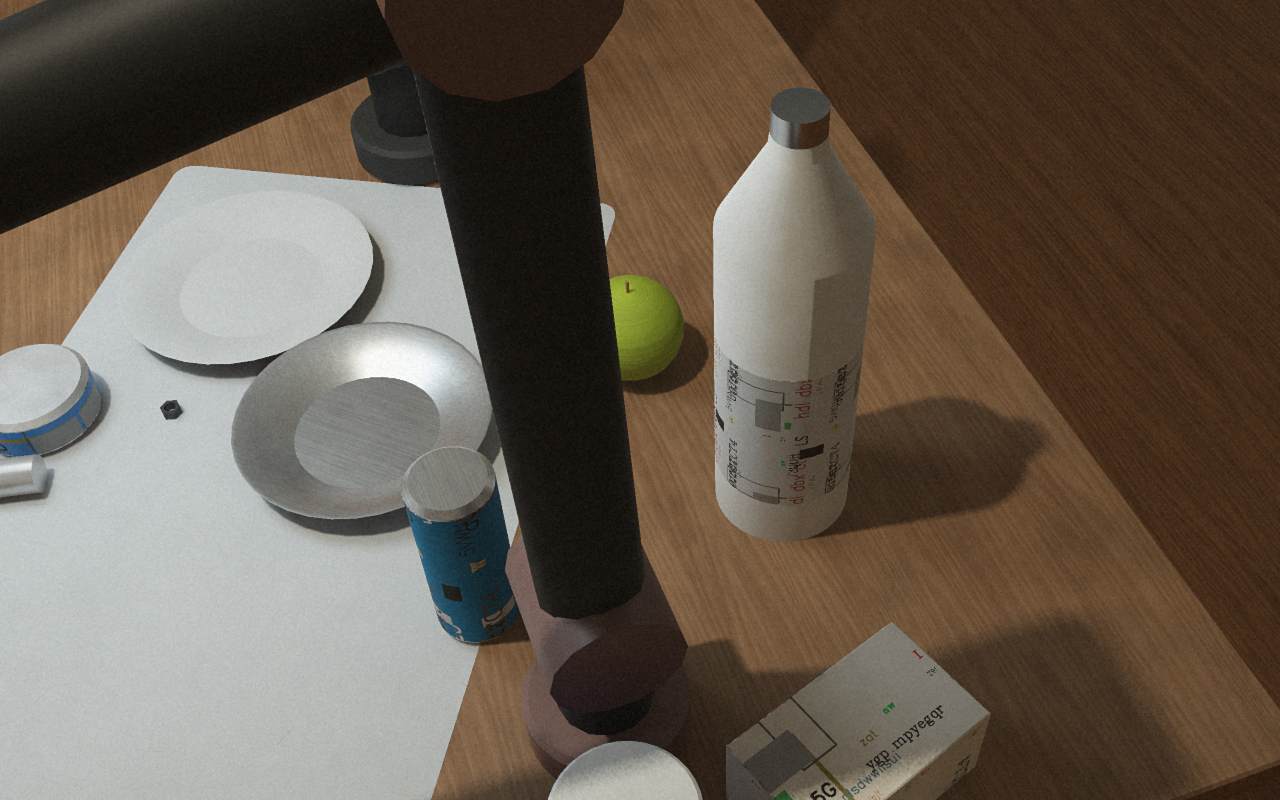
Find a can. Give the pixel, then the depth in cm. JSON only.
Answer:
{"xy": [45, 399], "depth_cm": 93.9}

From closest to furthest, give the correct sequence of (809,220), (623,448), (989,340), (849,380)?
(623,448), (809,220), (849,380), (989,340)

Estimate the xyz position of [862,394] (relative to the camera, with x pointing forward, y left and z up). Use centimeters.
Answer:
(95.3, -15.8, 0.4)

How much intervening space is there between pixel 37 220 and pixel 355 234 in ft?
0.937

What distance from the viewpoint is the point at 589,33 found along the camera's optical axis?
1.330ft

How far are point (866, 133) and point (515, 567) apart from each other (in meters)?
1.842

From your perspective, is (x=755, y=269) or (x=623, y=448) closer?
(x=623, y=448)

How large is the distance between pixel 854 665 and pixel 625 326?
29.8 cm

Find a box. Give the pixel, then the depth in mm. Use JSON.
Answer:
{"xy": [863, 731], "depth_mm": 711}

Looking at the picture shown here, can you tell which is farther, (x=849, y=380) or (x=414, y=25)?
(x=849, y=380)

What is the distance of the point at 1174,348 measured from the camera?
2.012m

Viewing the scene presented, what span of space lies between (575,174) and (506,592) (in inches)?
15.74

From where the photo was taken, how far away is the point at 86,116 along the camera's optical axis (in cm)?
38.7

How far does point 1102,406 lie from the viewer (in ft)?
6.375

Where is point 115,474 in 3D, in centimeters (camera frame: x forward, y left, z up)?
(93.6, 36.6, -5.2)

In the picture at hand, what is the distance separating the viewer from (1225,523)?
1797 mm

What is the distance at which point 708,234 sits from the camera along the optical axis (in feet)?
3.524

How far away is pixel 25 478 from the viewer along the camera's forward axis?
91.0cm

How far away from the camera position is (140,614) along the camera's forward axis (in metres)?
0.858
